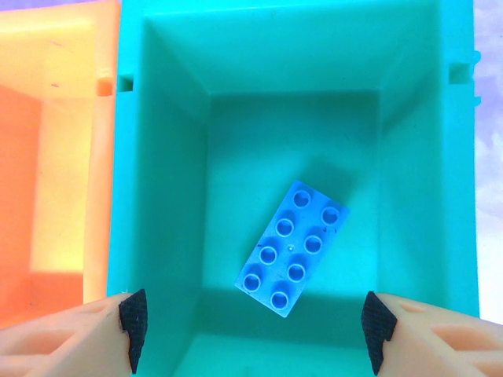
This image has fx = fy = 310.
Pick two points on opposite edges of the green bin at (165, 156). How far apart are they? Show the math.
Physical size ~ 11.9 cm
Edges: (114, 188), (473, 188)
Size in the image = 473 - 114 = 359 px
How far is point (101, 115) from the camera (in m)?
0.116
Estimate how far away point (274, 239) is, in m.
0.157
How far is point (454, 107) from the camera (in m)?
0.096
